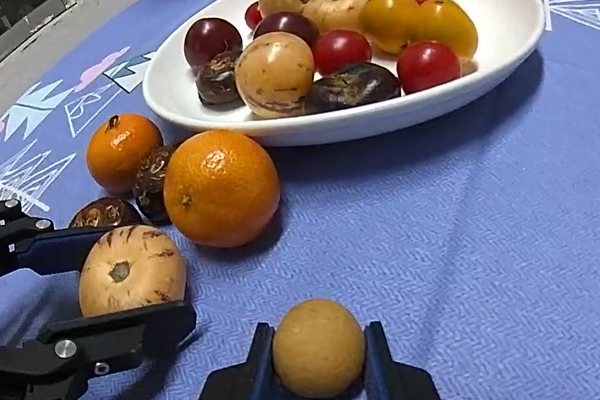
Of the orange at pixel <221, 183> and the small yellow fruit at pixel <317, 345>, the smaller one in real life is the small yellow fruit.
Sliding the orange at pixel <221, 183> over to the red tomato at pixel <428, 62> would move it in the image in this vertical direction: up.
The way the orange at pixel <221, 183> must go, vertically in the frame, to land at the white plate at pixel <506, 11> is up.
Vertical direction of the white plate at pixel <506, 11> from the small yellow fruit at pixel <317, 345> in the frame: up
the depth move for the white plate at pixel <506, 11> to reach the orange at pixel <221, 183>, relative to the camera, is closer
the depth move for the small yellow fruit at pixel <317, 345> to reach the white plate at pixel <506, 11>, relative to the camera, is farther
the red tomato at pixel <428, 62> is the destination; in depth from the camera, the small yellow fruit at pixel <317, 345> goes farther
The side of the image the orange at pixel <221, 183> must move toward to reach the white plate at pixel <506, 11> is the right.
